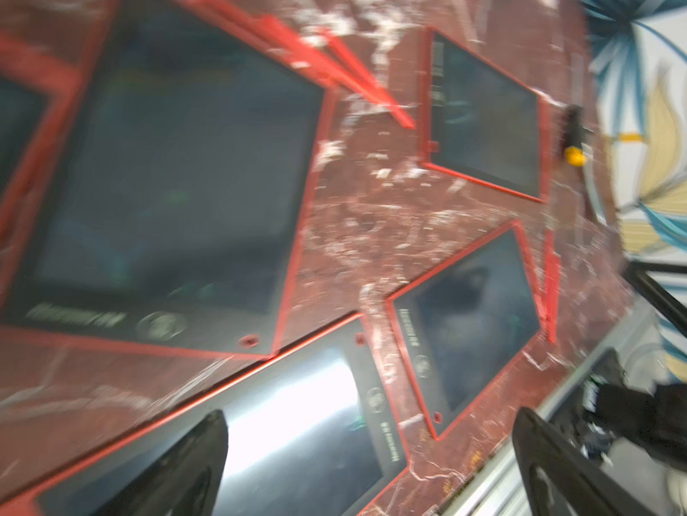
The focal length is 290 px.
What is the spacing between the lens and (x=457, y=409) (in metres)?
0.290

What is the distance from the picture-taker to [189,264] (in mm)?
197

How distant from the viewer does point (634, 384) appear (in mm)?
473

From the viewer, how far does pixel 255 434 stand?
20.9 centimetres

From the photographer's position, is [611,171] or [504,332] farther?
[611,171]

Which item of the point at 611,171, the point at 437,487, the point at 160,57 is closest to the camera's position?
the point at 160,57

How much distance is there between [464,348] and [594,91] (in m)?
0.503

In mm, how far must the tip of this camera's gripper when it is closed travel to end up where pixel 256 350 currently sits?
137

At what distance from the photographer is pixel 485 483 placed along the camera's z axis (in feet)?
1.007

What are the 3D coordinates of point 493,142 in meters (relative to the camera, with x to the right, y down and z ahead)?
(0.183, -0.131, 0.334)

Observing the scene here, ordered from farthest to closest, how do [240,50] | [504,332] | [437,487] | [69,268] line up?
[504,332] → [437,487] → [240,50] → [69,268]

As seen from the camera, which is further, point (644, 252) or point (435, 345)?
point (644, 252)

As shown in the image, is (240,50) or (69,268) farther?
(240,50)

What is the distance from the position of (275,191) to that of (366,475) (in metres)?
0.229

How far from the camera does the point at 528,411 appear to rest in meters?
0.085

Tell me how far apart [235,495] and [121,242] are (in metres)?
0.169

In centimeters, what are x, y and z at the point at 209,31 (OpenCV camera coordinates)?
(-9.2, -14.7, 21.0)

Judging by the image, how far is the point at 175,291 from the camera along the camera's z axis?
0.635 ft

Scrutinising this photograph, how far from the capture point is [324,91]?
244mm

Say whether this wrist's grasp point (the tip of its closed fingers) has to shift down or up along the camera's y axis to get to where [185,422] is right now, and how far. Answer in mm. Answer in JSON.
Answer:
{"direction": "down", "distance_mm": 47}

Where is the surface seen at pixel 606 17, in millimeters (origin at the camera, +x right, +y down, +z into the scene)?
(479, -411, 480)

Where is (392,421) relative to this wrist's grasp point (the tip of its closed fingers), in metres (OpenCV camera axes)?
(0.036, 0.086, 0.160)

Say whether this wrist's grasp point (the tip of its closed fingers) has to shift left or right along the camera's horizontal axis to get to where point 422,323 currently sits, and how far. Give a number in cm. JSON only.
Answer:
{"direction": "right", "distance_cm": 6.9}

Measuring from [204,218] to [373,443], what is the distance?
0.702ft

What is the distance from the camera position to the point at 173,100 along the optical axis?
198mm

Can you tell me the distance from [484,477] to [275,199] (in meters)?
0.350

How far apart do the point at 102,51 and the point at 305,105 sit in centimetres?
12.3
